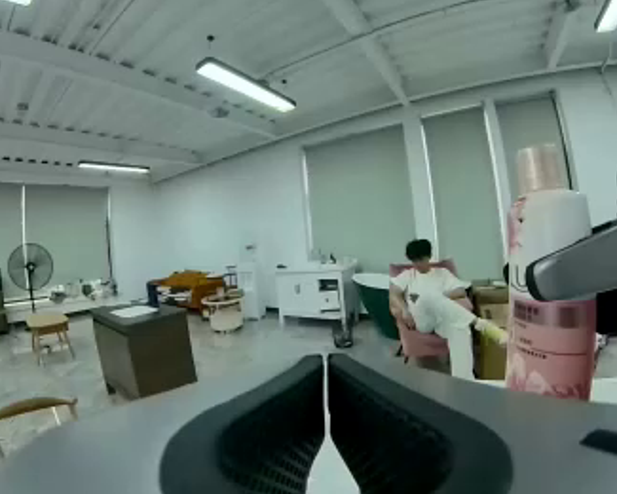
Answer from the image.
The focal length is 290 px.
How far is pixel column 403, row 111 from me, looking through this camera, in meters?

Roughly 3.284 m

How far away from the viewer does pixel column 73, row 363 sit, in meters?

Roughly 2.571 m

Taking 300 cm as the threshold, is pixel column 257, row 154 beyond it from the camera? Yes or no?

Yes

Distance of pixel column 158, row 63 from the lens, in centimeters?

Roughly 209.5 cm

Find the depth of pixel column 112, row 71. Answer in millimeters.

Roughly 1909 mm

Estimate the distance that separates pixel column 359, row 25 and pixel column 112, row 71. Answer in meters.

Roughly 2.077 m

